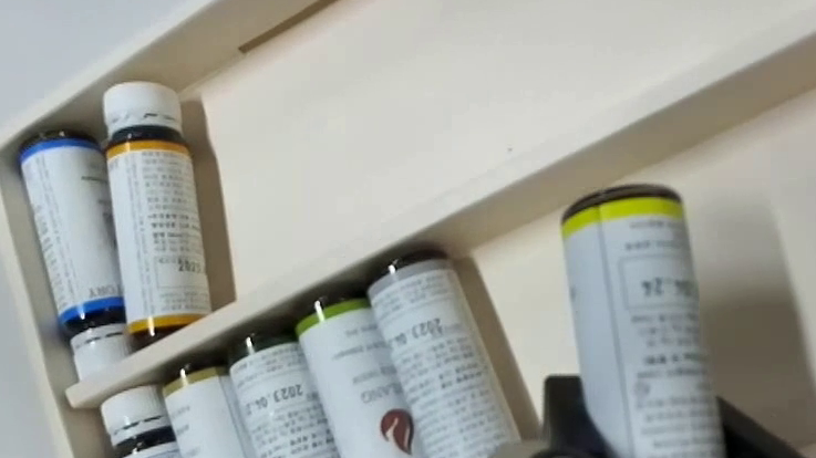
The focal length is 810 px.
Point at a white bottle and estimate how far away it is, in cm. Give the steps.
Location: (648, 350)
Edge pixels: (587, 413), (713, 391)
Apparent span = √((713 - 587)² + (413 - 391)²) = 128 px
True span ≈ 2.3 cm
Distance from the camera = focal length · true span / apparent span = 810 · 2.3 / 128 = 14.6 cm
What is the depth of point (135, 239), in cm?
23.6
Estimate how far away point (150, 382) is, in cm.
23.7
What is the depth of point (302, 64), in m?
0.250
